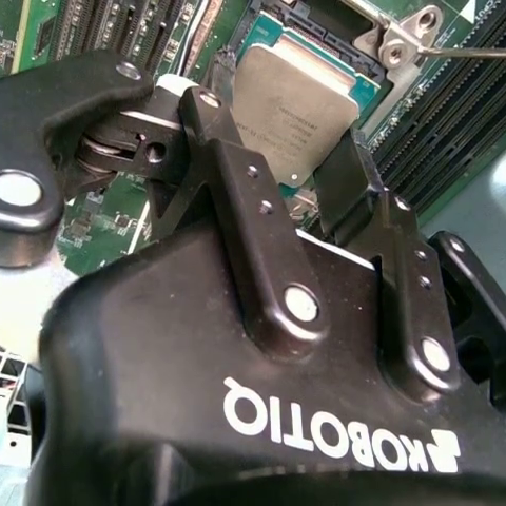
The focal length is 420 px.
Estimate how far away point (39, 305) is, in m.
0.06
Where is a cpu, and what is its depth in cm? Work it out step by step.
Location: (296, 105)
Endpoints: (237, 70), (338, 141)
Span in the image = √((338 - 237)² + (141 - 70)²) = 123 px
True span ≈ 4.0 cm
Distance = focal length · true span / span in the image = 420 · 4.0 / 123 = 13.7 cm
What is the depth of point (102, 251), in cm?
20.1
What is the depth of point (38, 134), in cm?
6.7
